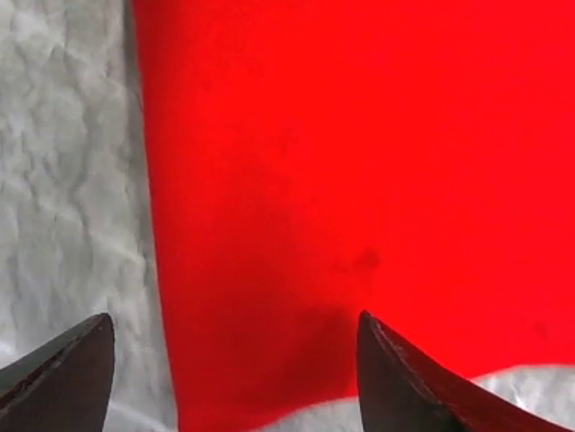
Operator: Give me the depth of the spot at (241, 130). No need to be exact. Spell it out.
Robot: Fifteen centimetres
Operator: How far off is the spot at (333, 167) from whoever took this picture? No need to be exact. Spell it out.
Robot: Sixteen centimetres
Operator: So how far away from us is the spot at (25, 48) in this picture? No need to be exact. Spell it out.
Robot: Fourteen centimetres
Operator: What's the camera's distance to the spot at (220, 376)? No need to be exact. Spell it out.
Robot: Seventeen centimetres
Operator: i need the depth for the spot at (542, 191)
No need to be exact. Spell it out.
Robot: Seventeen centimetres
